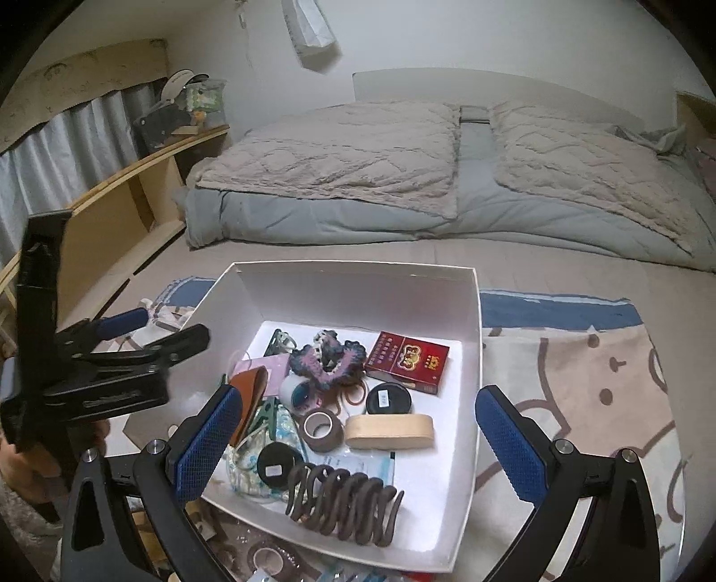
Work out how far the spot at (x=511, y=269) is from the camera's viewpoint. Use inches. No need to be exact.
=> ~19 inches
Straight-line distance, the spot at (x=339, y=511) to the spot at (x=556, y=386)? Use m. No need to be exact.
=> ~0.28 meters
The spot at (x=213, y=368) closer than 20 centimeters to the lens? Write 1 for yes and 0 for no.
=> 0
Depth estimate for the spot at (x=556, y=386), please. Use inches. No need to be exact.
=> ~11 inches
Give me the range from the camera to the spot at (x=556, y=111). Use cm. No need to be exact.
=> ~51 centimeters
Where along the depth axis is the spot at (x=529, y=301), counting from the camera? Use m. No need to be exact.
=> ~0.38 meters
